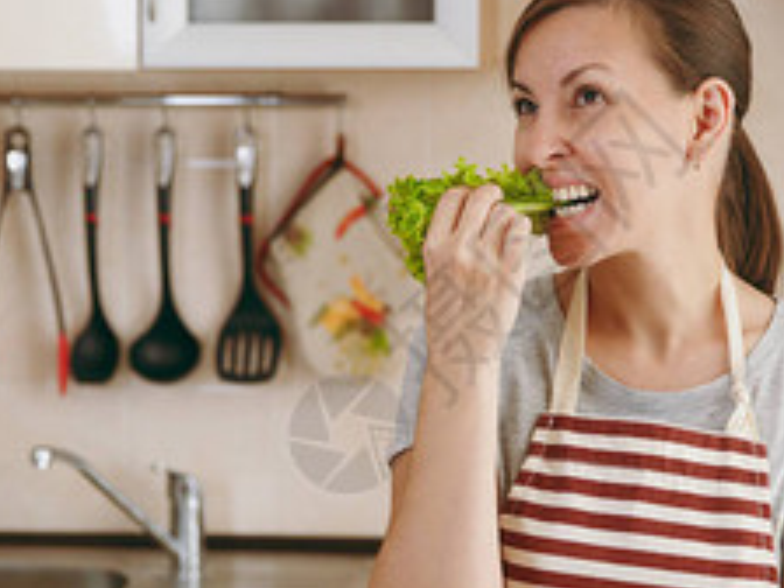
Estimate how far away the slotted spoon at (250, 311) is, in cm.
260.4
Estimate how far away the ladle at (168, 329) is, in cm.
261.5
